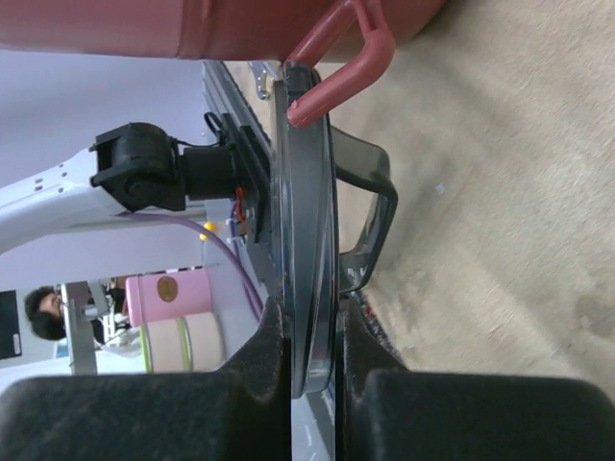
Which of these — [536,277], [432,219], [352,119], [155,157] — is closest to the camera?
[536,277]

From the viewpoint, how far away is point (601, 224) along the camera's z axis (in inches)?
4.41

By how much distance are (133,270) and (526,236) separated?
0.88 m

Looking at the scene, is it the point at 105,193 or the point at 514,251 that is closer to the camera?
the point at 514,251

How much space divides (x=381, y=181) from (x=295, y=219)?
48 mm

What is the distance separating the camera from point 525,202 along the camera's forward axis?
135mm

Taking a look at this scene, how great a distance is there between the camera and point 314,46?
0.13 m

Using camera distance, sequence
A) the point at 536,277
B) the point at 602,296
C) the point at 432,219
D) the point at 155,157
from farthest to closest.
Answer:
the point at 155,157, the point at 432,219, the point at 536,277, the point at 602,296

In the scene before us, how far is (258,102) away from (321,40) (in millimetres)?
313

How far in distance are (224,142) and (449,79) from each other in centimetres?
40.2

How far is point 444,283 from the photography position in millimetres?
180

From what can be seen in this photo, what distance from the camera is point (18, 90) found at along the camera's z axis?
63.6 cm

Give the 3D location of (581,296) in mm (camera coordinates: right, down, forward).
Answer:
(81, 19, 120)

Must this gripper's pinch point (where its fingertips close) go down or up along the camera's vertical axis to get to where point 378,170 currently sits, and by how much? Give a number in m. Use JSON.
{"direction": "up", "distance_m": 0.051}

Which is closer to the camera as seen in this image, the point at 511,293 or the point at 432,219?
the point at 511,293

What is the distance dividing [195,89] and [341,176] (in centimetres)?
65.7

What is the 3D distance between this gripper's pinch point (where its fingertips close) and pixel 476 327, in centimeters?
6.7

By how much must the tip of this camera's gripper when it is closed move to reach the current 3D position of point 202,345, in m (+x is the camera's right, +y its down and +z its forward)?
(-0.206, 0.193, 0.661)

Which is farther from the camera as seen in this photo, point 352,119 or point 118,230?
point 118,230

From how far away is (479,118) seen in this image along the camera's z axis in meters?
0.15

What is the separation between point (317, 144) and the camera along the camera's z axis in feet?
0.41

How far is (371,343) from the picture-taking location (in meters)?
0.10

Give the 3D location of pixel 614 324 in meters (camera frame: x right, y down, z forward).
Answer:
(0.085, 0.026, 0.111)

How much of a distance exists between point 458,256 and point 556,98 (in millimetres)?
71

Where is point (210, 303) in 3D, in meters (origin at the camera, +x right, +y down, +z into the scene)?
(-0.204, 0.156, 0.888)

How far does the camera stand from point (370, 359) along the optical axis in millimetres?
87

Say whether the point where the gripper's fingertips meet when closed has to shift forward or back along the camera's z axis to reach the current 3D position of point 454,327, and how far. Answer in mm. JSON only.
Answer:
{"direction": "forward", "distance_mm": 29}
